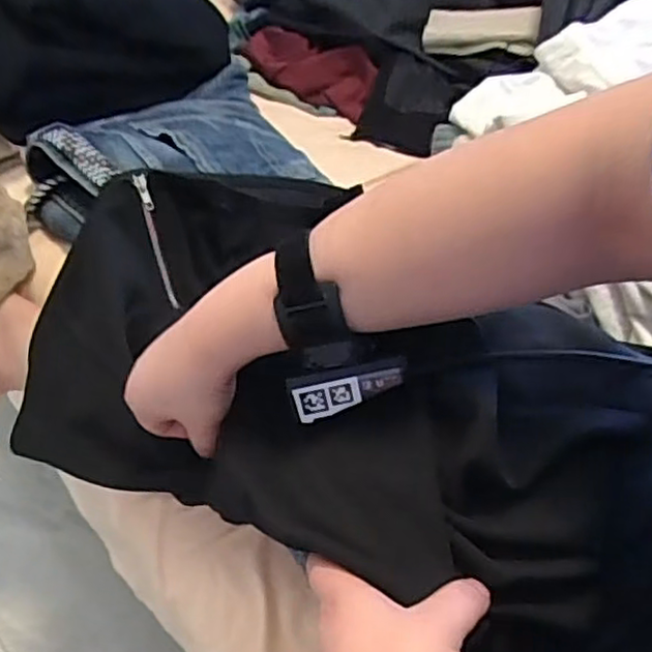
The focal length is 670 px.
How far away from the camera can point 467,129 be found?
0.726 metres

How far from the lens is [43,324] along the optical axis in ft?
1.971

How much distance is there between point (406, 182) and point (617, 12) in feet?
1.624

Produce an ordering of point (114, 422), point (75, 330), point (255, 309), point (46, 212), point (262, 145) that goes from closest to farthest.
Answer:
1. point (255, 309)
2. point (114, 422)
3. point (75, 330)
4. point (46, 212)
5. point (262, 145)

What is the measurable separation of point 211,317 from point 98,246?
271 millimetres

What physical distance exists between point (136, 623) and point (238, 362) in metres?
0.675

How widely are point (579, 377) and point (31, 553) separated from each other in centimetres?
84.8

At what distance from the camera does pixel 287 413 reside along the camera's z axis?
1.338 ft

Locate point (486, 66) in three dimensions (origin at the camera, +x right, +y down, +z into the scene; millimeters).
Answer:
(211, -344, 1038)

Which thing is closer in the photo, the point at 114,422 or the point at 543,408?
the point at 543,408

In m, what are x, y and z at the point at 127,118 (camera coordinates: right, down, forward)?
(-0.249, -0.251, 0.851)

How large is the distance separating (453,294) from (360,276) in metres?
0.047

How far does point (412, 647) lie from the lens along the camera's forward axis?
283 mm

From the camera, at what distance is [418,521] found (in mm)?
353

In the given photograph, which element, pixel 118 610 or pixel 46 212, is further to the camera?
pixel 118 610

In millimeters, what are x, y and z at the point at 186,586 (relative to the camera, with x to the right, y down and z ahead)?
(-117, 220, 527)

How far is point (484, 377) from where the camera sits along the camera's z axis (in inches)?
15.41

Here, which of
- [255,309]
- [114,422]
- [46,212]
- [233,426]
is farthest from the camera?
[46,212]

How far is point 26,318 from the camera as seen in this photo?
1.981ft

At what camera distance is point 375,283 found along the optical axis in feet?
1.172

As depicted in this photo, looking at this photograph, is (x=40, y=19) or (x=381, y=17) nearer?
(x=40, y=19)

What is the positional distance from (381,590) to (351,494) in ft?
0.198

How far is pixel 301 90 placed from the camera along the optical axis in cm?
108.1
